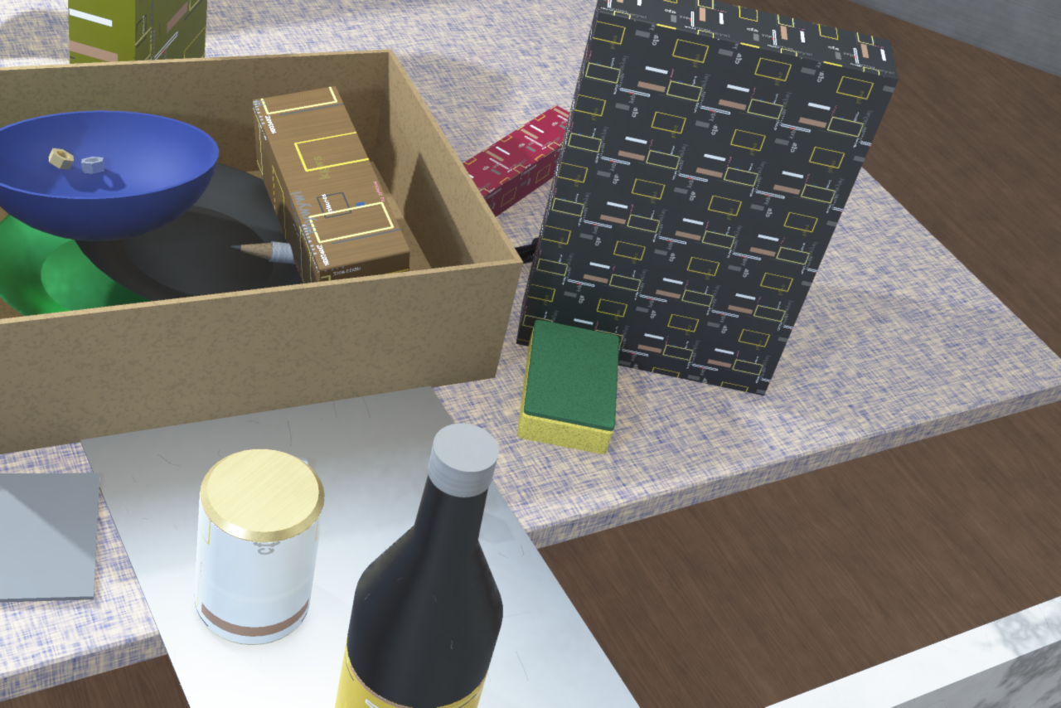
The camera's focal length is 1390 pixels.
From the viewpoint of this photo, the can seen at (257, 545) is 81.3 cm away.
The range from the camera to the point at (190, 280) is 107.3 cm.
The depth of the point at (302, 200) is 105.5 cm.
